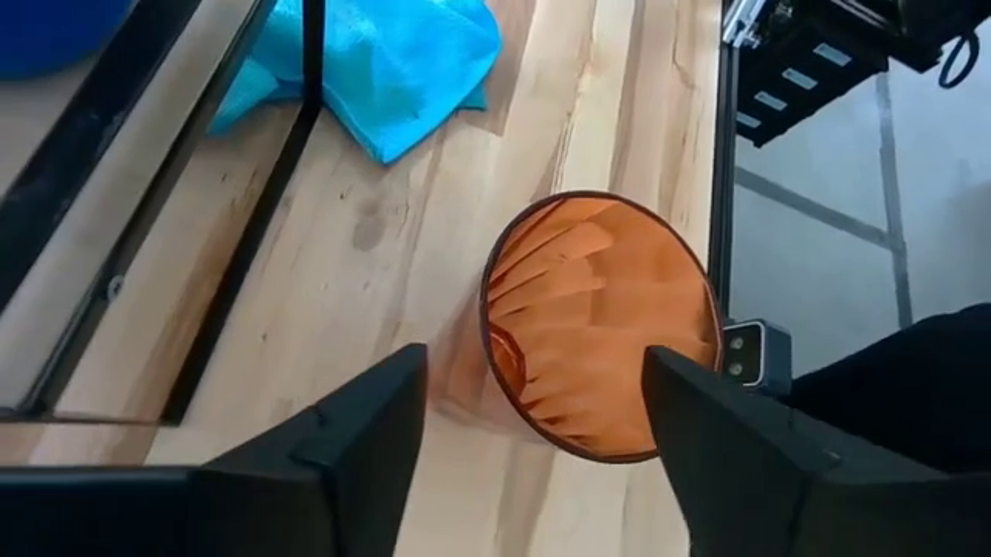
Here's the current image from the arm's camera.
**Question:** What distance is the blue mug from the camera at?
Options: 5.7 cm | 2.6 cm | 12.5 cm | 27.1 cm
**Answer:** 12.5 cm

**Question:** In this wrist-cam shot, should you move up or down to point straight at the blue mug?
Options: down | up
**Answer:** up

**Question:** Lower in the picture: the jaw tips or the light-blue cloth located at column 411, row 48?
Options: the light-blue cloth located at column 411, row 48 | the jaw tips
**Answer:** the jaw tips

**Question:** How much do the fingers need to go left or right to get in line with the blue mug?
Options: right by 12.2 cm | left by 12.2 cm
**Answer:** left by 12.2 cm

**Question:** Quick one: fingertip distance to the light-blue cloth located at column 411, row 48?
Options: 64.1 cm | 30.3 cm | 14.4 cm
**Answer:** 30.3 cm

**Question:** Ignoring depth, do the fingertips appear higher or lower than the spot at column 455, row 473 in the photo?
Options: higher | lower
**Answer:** higher

